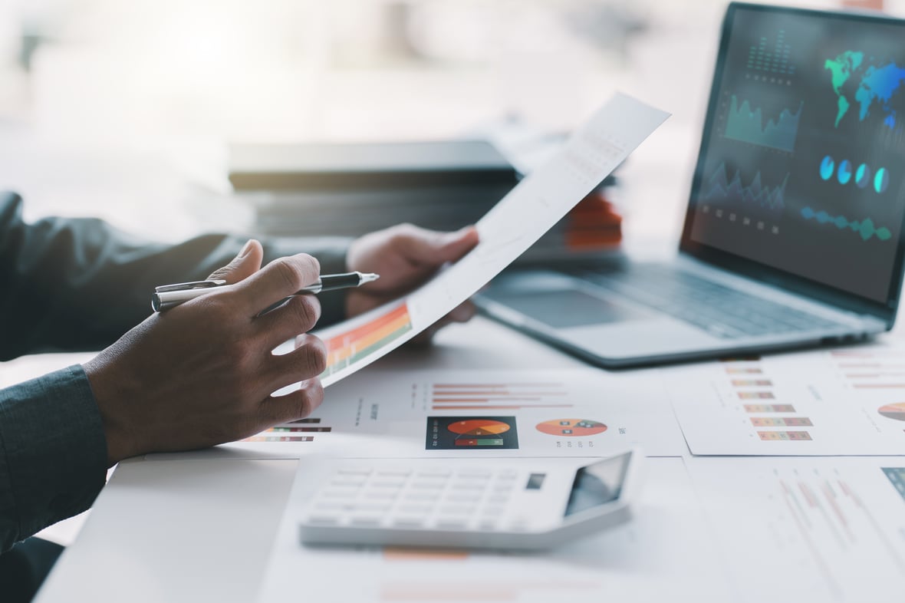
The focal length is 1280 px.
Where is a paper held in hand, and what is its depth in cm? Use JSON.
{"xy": [497, 235], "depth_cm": 81.6}
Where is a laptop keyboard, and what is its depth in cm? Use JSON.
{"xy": [709, 302], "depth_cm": 89.7}
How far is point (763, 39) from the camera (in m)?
0.867
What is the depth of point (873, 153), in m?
0.804
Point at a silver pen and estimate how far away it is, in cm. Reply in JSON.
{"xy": [204, 286], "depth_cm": 71.3}
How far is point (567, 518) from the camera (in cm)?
60.5
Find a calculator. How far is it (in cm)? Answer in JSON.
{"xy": [465, 502], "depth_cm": 62.0}
